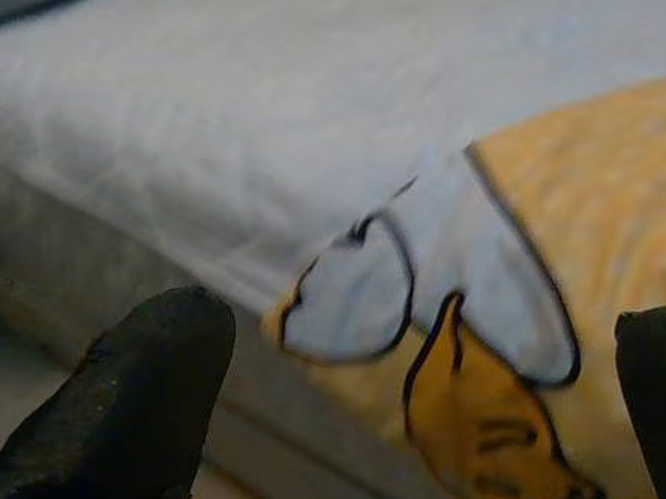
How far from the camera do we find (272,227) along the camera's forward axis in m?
0.463

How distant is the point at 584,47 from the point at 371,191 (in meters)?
0.250

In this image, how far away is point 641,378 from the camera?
90 mm

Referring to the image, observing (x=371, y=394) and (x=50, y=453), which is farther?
(x=371, y=394)

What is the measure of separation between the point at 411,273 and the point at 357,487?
267mm

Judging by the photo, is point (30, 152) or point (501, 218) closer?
point (501, 218)

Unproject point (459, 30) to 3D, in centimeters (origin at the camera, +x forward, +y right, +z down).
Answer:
(60.1, 12.4, -21.3)

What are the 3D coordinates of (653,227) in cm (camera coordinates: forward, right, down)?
(31.7, 17.2, -1.2)

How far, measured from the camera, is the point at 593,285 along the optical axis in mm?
314

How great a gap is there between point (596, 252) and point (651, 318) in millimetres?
253

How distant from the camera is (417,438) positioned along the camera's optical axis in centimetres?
37.3

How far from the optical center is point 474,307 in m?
0.347

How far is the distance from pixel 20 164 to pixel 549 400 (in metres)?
0.606

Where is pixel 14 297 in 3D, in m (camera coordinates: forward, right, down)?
(1.027, -0.516, 0.080)

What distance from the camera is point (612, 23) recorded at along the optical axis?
21.75 inches

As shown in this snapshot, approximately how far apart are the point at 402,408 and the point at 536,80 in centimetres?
28.5

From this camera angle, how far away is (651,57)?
478 millimetres

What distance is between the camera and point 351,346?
15.52 inches

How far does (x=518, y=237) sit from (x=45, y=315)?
2.703 ft

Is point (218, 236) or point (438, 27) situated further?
point (438, 27)

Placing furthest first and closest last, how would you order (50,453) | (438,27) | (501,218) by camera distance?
1. (438,27)
2. (501,218)
3. (50,453)

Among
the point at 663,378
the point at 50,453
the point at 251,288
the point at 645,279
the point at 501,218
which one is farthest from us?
the point at 251,288

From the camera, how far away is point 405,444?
1.247 ft
